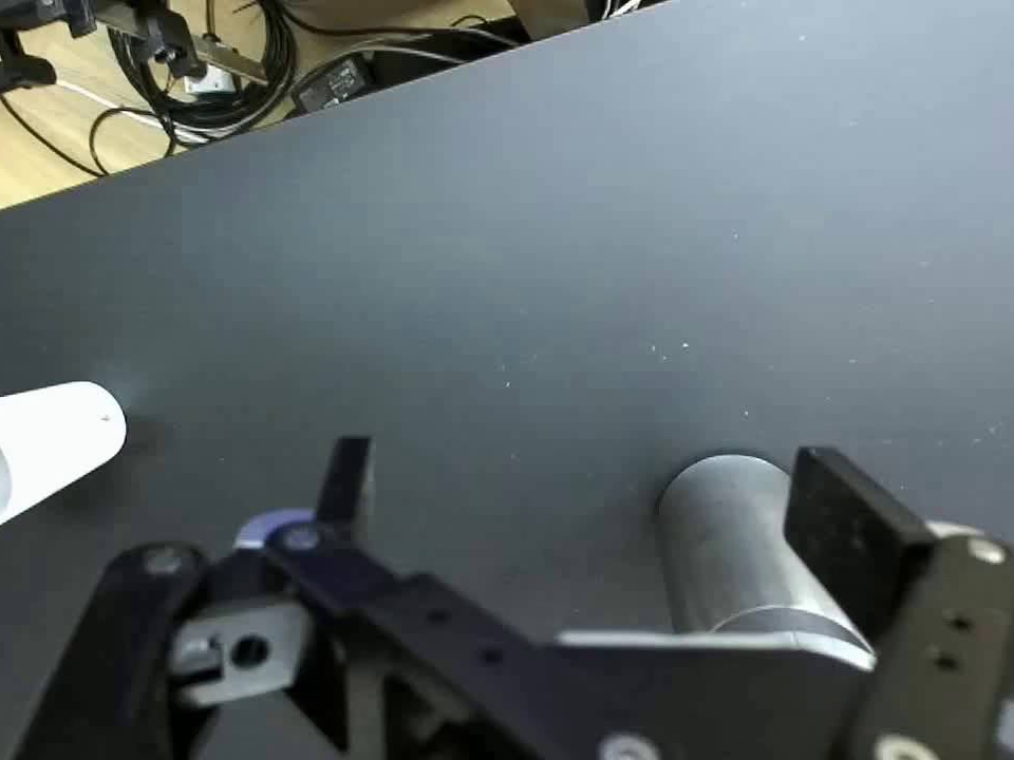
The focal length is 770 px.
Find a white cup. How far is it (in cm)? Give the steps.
Pixel: (18, 454)
Opposite edges: (6, 396), (30, 508)
Size in pixels = √((30 - 6)² + (508 - 396)²) = 115 px
True size ≈ 8.1 cm
Distance from the camera = focal length × true size / size in pixels = 770 × 8.1 / 115 = 54.2 cm
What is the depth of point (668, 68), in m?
0.470
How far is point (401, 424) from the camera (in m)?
0.558
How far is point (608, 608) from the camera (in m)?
0.553
